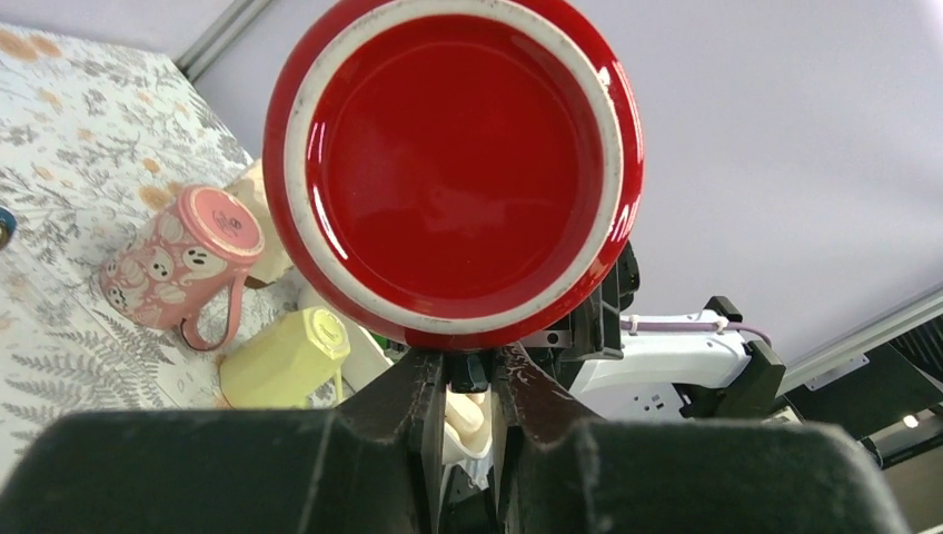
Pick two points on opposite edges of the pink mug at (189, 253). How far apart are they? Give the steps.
True span ~ 13.9 cm
Opposite edges: (156, 328), (219, 189)
Span in the image = sqrt((219 - 156)**2 + (328 - 189)**2) = 153 px
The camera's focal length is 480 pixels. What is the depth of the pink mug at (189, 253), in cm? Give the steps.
Distance = focal length * true span / span in the image = 480 * 13.9 / 153 = 43.6 cm
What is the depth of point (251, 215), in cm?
46.1
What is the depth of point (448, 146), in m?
0.102
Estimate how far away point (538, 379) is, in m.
0.096
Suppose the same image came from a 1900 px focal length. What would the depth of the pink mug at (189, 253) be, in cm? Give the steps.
Distance = focal length * true span / span in the image = 1900 * 13.9 / 153 = 172.6 cm
